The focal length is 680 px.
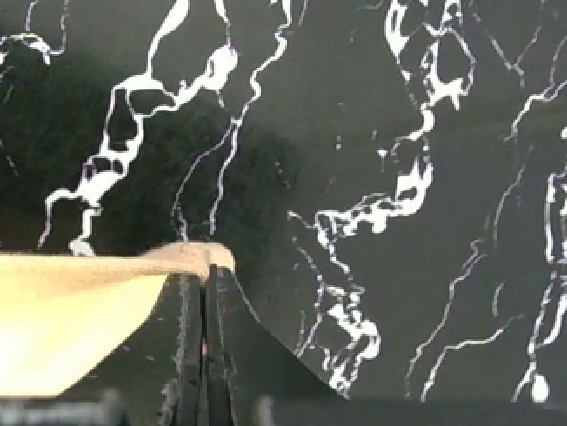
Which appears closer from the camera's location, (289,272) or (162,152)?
(162,152)

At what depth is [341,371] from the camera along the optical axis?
31.1cm

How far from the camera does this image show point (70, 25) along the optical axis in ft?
0.86

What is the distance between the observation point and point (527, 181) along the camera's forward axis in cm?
34.9

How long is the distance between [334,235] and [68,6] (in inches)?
5.89

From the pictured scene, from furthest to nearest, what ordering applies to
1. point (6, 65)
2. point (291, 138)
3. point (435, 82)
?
point (435, 82) > point (291, 138) > point (6, 65)

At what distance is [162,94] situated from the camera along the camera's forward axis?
27.8 centimetres

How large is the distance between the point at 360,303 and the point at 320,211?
46 mm

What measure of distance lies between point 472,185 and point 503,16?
85 mm

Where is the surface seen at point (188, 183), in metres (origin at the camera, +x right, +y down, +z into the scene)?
(-0.040, -0.012, 0.283)

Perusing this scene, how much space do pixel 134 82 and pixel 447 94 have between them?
0.15 metres

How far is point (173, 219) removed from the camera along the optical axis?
280 millimetres

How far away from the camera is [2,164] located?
25.4cm

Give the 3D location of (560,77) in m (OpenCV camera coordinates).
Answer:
(0.139, -0.069, 0.356)

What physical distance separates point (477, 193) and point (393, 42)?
83mm

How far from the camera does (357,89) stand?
31.2cm

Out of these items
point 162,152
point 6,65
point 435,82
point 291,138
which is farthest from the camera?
point 435,82

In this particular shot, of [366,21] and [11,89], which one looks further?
[366,21]

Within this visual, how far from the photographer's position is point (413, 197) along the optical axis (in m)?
0.32

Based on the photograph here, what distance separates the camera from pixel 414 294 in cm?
32.5

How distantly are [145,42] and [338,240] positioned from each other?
0.12 metres

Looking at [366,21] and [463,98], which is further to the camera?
[463,98]

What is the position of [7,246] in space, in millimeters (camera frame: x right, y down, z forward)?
(-107, 13, 255)
